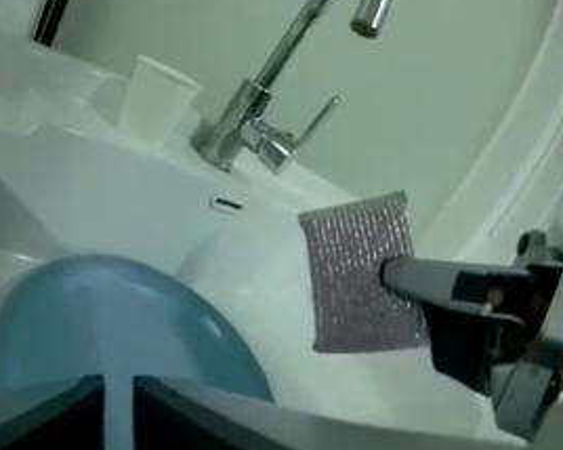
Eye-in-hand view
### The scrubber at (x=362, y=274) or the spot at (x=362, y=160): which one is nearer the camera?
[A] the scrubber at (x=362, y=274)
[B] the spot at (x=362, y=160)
A

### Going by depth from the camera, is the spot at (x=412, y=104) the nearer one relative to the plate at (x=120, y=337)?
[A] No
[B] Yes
A

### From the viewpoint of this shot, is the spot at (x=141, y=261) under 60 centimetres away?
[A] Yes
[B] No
A

